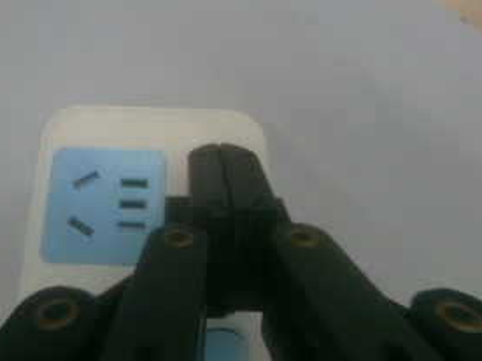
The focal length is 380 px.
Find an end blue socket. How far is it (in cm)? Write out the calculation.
Pixel: (104, 204)
Endpoints: (100, 263), (106, 148)
Apparent span = √((106 - 100)² + (263 - 148)²) = 115 px
Real span ≈ 3.5 cm
Distance = focal length · real span / apparent span = 380 · 3.5 / 115 = 11.6 cm
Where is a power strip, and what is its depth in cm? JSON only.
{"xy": [77, 128], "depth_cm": 12.4}
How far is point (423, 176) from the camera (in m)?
0.154
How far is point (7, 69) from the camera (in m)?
0.161
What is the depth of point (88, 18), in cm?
17.1
